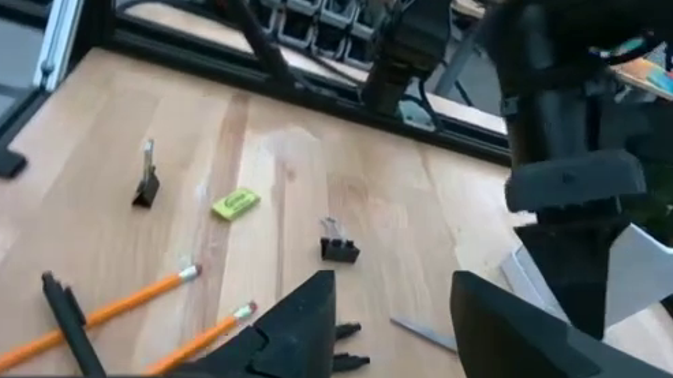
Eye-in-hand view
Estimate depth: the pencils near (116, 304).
28.6 centimetres
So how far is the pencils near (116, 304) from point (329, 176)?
26.0 centimetres
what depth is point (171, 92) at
50.7 centimetres
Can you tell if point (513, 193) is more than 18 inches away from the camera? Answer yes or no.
No
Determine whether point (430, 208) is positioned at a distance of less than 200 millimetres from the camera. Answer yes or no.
No
